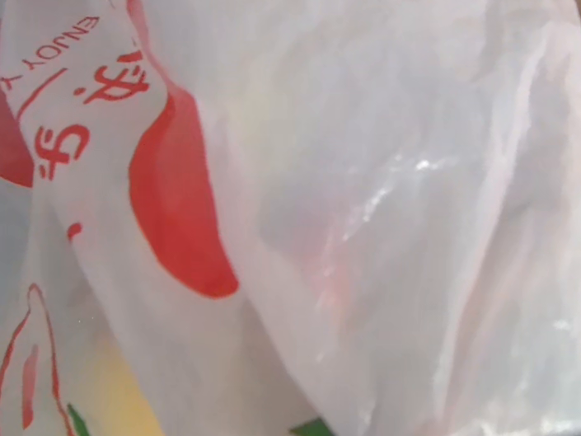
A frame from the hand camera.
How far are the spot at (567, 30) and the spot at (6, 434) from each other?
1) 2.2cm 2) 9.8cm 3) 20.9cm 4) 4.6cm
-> 3) 20.9cm
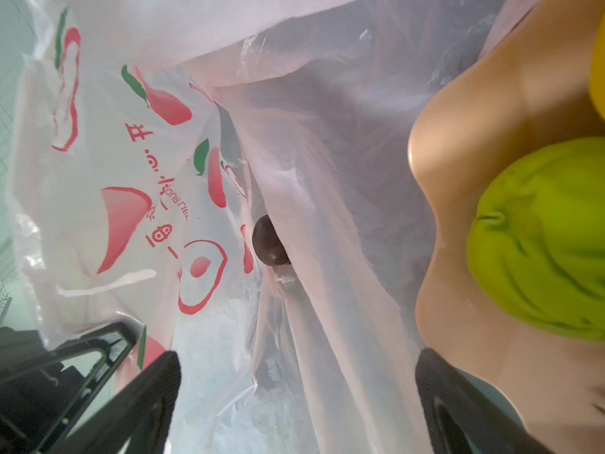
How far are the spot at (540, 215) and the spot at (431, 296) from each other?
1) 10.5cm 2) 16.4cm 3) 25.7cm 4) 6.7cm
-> 4) 6.7cm
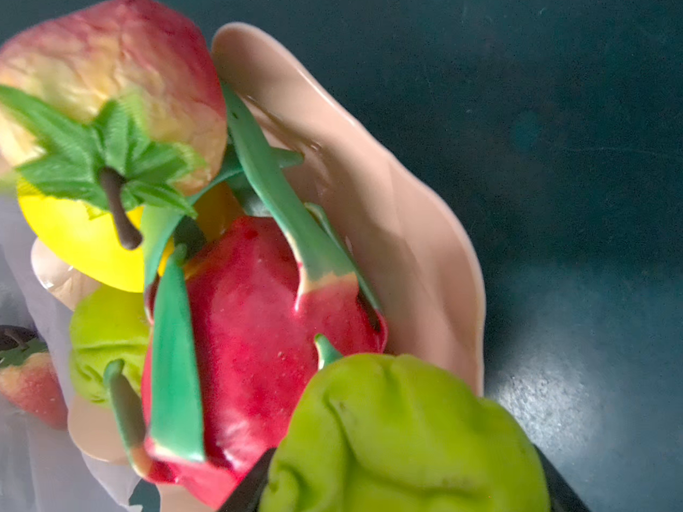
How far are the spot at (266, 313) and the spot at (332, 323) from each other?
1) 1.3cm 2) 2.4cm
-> 2) 2.4cm
